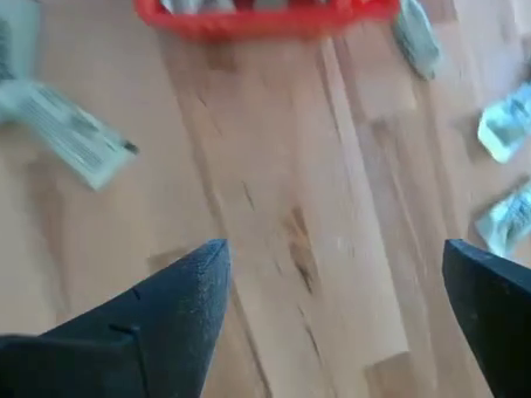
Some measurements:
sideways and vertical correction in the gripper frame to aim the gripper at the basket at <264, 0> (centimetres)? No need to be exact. left 3, then up 8
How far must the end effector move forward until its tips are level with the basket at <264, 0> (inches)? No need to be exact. 5
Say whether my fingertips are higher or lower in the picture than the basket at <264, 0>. lower
